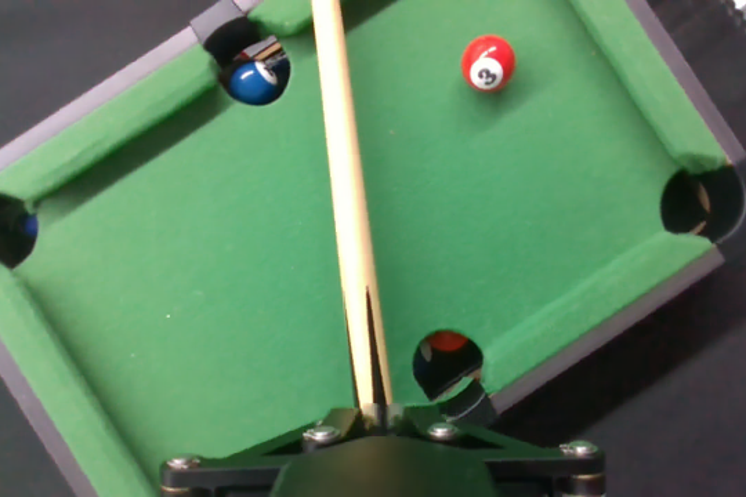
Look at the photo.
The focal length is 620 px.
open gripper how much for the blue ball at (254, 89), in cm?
I'd say 2.1 centimeters.
